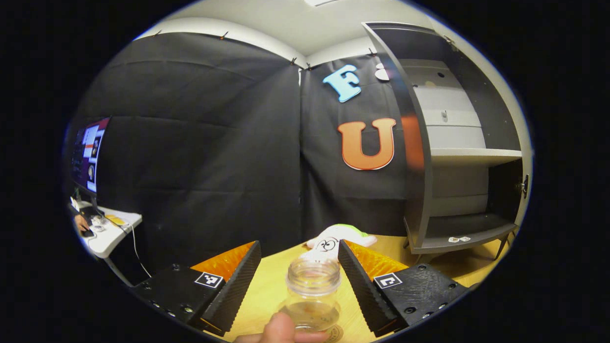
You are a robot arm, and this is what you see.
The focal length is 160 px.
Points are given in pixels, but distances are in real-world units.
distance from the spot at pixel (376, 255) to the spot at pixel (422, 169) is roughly 23.8 centimetres
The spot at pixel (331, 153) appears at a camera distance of 89.4 centimetres.
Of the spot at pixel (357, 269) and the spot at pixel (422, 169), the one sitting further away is the spot at pixel (422, 169).
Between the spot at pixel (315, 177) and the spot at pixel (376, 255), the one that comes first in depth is the spot at pixel (376, 255).
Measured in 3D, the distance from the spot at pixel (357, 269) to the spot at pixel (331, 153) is 84.1 centimetres.
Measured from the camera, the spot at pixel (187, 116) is 56.5 centimetres away.
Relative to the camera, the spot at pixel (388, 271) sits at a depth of 7.3 centimetres.
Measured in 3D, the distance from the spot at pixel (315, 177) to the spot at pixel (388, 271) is 85.7 centimetres.
